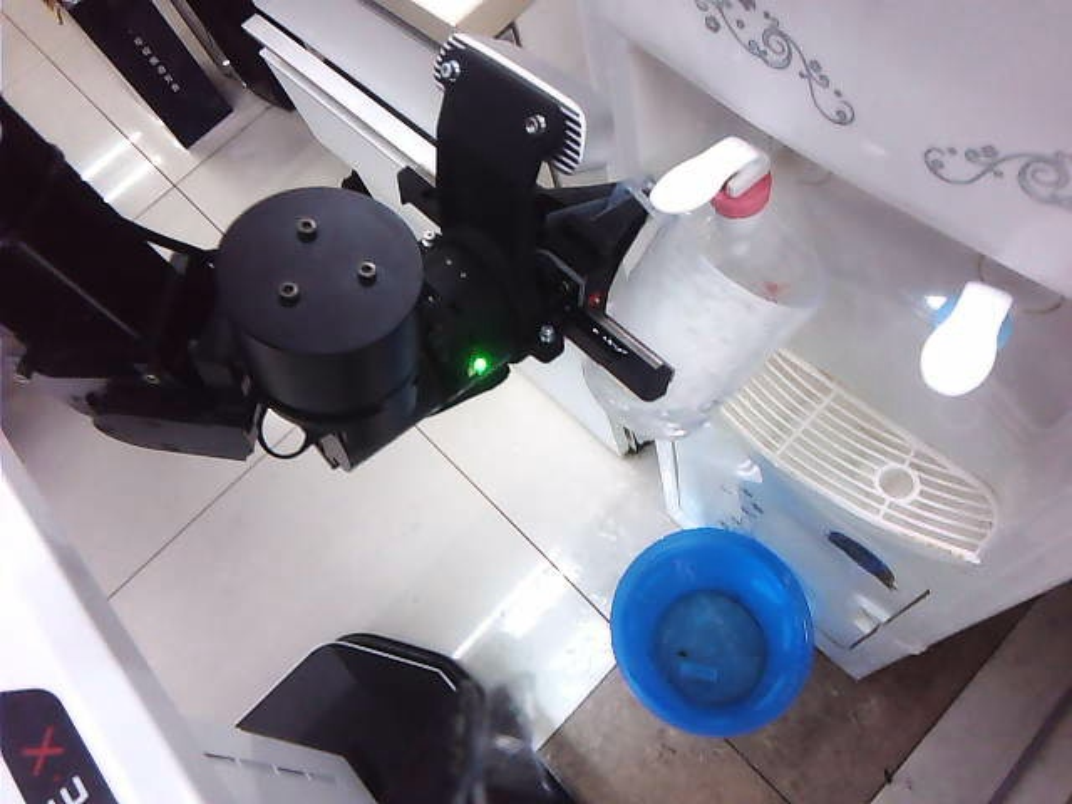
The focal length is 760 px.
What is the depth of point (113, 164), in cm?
170.5
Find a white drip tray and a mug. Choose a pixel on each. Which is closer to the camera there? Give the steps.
White drip tray: at (838, 454), depth ≈ 45.2 cm
Mug: at (712, 309), depth ≈ 31.5 cm
Depths: 31.5 < 45.2
Closer to the camera: mug
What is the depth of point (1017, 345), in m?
0.315
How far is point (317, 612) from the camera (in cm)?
112.4
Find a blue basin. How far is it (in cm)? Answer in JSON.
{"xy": [712, 628], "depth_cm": 91.2}
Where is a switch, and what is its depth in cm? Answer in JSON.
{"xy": [712, 173], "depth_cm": 28.3}
